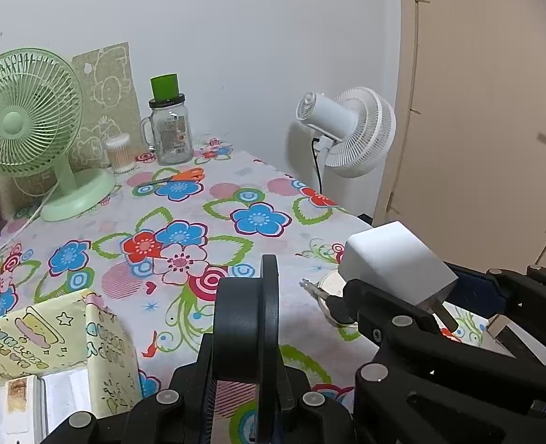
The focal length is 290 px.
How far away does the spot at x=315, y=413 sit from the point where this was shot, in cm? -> 6.2 cm
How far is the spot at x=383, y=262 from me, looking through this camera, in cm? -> 11.8 cm
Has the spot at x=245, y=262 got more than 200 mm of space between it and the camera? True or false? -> true
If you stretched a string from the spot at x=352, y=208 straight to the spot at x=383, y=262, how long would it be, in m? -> 1.321 m
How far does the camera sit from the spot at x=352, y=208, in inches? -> 54.7 in
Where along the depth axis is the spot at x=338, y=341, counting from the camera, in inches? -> 10.0 in
